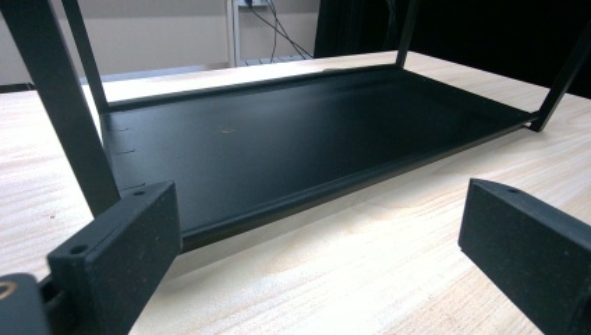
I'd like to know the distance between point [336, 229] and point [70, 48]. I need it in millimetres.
1438 mm
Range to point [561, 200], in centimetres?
21.4 cm
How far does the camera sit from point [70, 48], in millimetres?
1176 mm
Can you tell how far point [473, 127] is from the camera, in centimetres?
30.2 cm
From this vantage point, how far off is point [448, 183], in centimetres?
22.5 cm
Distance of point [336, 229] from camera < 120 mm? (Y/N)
N
